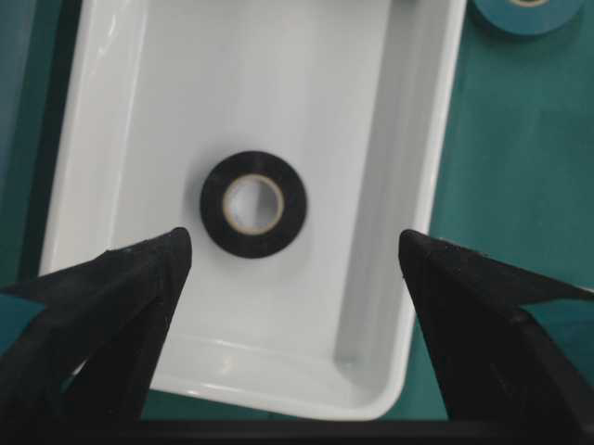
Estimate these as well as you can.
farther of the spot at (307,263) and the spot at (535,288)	spot at (307,263)
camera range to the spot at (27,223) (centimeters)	39.9
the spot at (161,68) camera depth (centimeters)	39.3
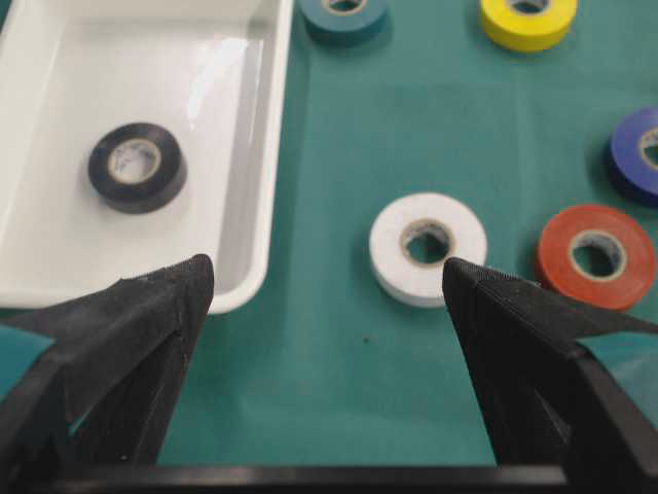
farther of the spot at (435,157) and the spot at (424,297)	spot at (435,157)
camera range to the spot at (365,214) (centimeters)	47.0
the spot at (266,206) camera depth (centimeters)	42.7
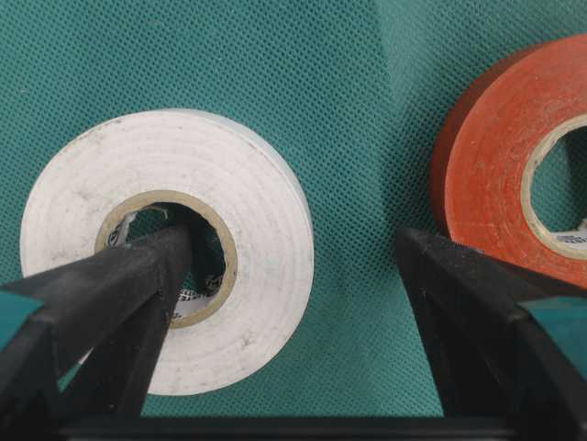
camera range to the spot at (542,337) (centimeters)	9.0
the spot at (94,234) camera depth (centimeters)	15.2
